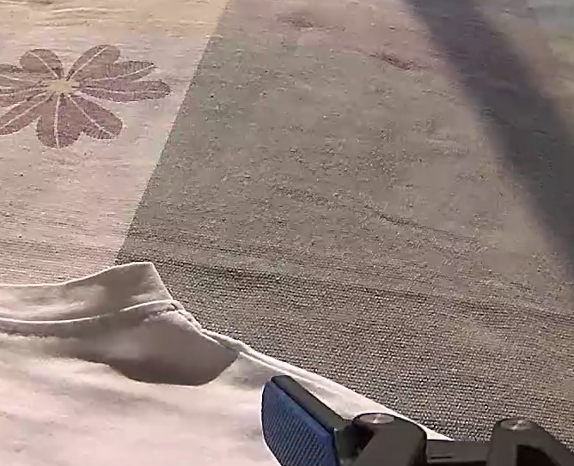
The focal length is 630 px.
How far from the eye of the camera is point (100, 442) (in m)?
0.182

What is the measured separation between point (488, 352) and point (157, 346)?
12.9 centimetres

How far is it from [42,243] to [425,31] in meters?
0.309

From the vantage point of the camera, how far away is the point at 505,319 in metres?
0.254

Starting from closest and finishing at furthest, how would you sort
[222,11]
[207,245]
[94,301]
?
1. [94,301]
2. [207,245]
3. [222,11]

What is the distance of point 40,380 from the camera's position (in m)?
0.196

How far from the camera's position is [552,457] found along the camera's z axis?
0.088 metres

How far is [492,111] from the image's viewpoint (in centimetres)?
36.8

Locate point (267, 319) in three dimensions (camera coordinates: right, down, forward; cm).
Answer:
(-0.7, 3.2, 23.8)

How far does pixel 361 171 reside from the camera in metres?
0.308

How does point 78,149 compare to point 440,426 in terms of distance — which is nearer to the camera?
point 440,426

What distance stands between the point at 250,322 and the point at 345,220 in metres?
0.072

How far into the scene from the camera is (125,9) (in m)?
0.405

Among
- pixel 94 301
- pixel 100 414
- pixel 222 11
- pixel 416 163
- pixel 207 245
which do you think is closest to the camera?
pixel 100 414

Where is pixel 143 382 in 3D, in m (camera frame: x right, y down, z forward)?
(-0.046, 0.049, 0.200)

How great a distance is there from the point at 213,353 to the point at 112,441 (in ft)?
0.147

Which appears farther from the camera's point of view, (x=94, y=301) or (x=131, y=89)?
(x=131, y=89)

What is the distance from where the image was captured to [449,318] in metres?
0.250

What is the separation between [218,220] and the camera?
0.272m

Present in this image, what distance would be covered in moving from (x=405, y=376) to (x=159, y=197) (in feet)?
0.430

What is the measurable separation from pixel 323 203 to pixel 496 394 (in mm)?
115

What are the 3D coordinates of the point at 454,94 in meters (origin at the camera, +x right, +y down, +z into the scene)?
(0.105, -0.082, 0.374)

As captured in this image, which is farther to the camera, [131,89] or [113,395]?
[131,89]
